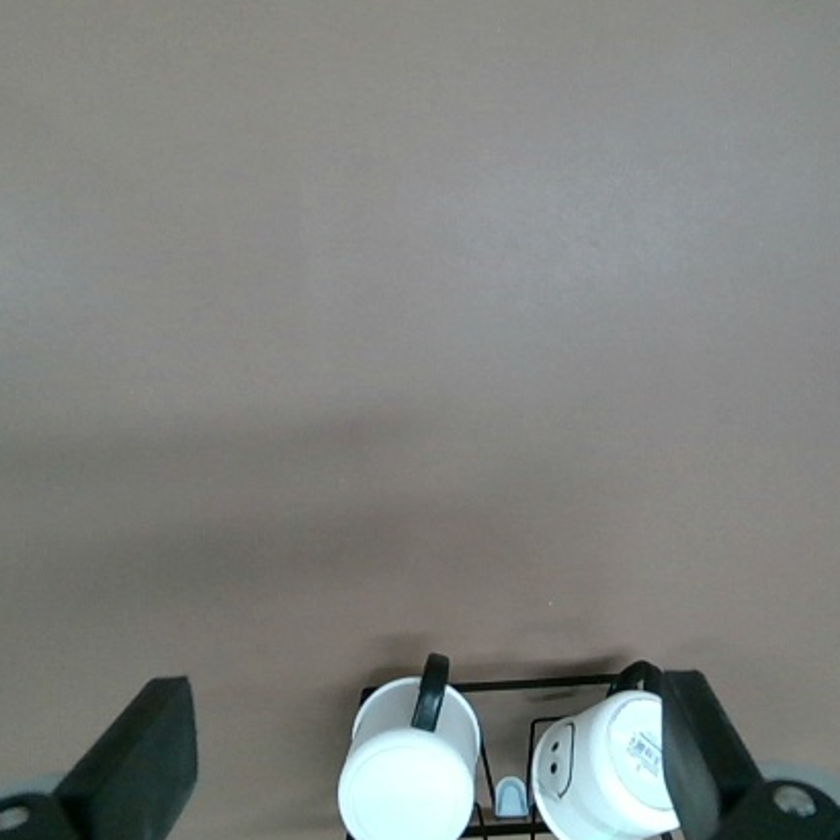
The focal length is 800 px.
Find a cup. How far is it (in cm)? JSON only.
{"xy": [416, 742], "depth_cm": 50.3}
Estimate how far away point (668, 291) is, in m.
0.613
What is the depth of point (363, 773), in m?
0.500
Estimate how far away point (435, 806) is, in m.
0.500
